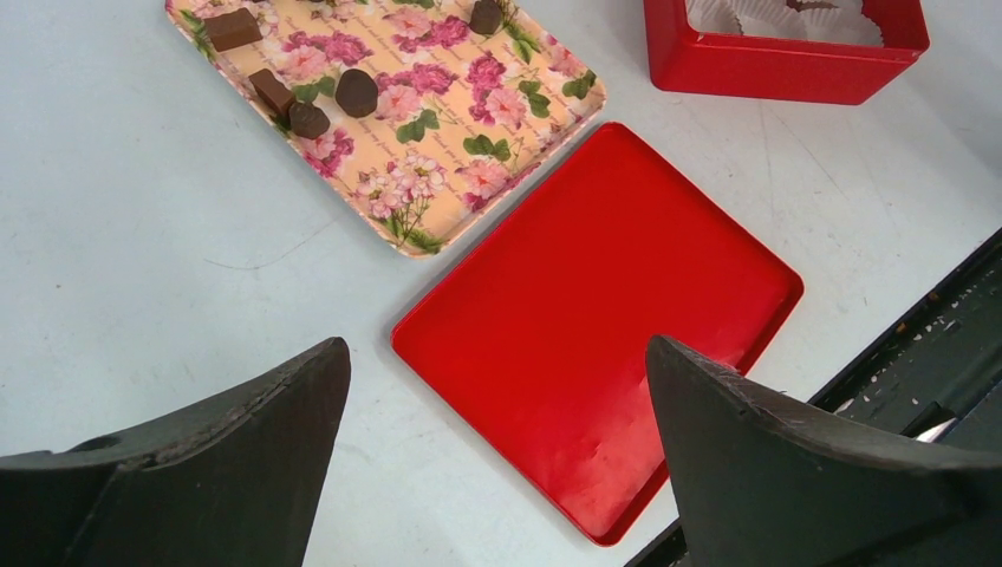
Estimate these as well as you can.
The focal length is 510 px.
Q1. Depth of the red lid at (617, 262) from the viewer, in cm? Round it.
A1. Maybe 38 centimeters.

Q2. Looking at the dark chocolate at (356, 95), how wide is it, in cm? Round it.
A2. 3 centimeters

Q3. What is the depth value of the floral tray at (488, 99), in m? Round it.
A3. The floral tray at (488, 99) sits about 0.40 meters away.

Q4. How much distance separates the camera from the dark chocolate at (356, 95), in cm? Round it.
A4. The depth is 37 centimeters.

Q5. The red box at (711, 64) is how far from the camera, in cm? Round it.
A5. 39 centimeters, roughly.

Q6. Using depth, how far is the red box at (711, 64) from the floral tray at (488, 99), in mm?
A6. My estimate is 175 millimeters.

